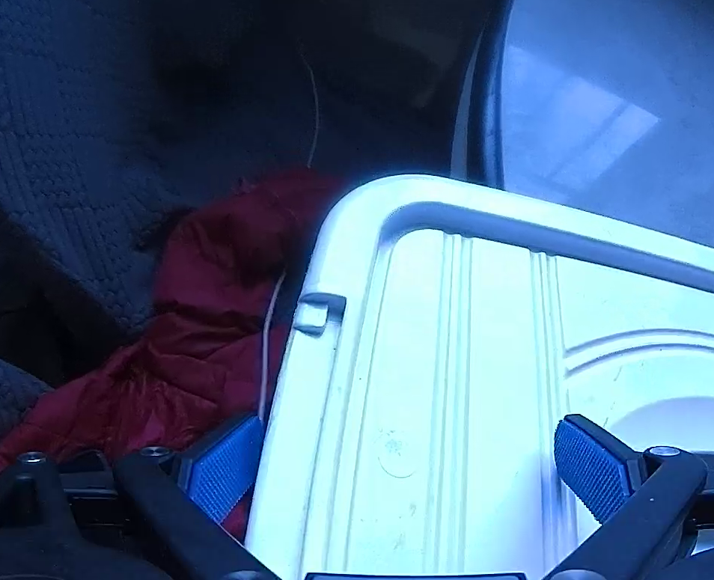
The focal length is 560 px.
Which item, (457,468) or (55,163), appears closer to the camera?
(457,468)

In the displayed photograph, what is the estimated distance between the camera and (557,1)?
1.165 ft

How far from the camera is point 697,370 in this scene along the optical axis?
0.164 metres

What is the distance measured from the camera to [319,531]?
123 mm

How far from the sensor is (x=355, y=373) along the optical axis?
0.151 m

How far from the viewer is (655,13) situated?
1.375ft

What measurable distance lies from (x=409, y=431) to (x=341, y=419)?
1.9 centimetres

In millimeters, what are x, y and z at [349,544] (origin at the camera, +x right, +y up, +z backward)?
(-3, -60, -123)

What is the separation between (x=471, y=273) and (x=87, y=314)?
0.380m

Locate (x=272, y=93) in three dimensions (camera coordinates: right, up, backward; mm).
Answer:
(-103, 230, -630)

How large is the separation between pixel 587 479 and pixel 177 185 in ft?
1.614

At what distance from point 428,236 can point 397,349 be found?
0.141ft

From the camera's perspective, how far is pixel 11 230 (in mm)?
345

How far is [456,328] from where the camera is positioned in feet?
0.545

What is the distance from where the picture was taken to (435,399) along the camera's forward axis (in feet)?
0.501

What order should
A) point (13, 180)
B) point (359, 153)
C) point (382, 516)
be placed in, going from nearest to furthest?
point (382, 516)
point (13, 180)
point (359, 153)

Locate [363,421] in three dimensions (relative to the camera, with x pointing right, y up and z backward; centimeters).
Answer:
(0.1, -3.4, -14.4)

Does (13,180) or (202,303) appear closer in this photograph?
(13,180)

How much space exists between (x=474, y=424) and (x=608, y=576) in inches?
3.43

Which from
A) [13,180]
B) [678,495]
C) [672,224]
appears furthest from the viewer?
[13,180]

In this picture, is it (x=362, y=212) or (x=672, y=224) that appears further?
(x=672, y=224)

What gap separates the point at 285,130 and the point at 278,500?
1.791 feet

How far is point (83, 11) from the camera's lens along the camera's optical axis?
35.8 cm
